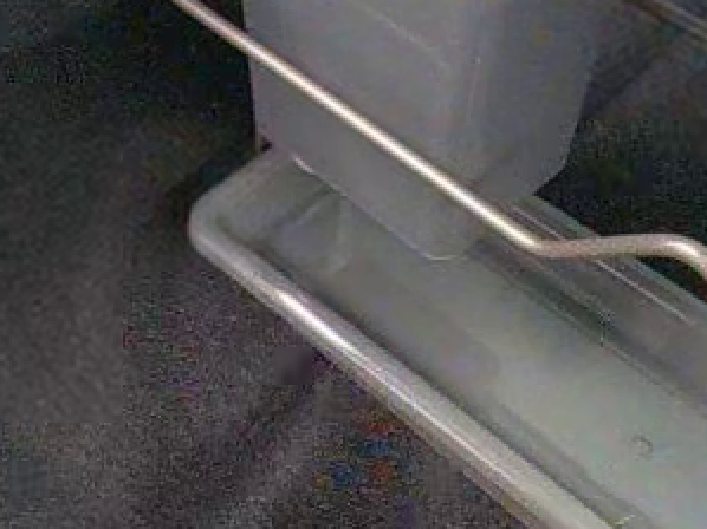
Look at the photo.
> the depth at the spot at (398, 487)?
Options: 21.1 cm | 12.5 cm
21.1 cm
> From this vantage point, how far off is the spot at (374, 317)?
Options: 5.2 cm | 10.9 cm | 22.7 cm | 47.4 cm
22.7 cm
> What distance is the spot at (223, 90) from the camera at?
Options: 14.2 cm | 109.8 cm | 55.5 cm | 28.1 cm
28.1 cm
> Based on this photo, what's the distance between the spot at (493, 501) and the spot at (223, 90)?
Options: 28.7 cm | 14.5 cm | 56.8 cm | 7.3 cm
14.5 cm
